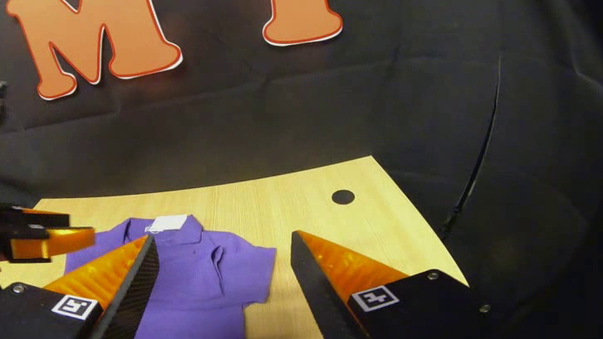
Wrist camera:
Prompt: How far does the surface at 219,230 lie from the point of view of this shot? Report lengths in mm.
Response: 558 millimeters

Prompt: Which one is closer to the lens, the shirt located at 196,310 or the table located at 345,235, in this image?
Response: the shirt

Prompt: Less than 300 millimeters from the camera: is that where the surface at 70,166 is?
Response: no

